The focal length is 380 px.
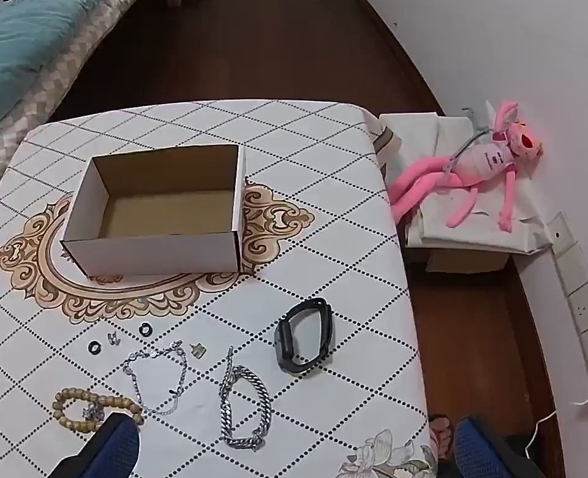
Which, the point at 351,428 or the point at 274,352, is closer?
the point at 351,428

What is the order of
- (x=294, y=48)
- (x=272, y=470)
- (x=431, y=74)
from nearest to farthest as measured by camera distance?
(x=272, y=470) → (x=431, y=74) → (x=294, y=48)

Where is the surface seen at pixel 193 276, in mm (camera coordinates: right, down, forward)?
(-106, 37, 386)

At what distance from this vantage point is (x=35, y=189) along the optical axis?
451mm

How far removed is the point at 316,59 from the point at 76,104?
39.47 inches

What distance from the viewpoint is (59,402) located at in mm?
293

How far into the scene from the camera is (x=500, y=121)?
796 mm

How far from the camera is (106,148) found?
49.6 centimetres

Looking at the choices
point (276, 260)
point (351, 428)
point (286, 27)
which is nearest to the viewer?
point (351, 428)

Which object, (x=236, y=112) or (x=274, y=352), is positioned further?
(x=236, y=112)

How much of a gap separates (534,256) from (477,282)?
0.18 metres

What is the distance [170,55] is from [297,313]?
1553 mm

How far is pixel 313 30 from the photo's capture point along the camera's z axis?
169.6cm

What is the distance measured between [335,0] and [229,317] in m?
2.32

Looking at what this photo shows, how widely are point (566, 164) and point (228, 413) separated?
810 mm

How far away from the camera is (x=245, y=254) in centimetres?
40.6

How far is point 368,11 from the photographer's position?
1.85m

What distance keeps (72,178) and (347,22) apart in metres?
1.83

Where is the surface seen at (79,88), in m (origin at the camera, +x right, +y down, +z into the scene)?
(-0.904, -0.691, 1.350)

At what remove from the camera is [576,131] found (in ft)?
2.01

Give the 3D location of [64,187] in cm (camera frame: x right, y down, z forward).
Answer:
(-31.6, -8.5, 45.3)

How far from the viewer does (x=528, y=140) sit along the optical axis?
2.326ft

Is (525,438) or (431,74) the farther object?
(431,74)
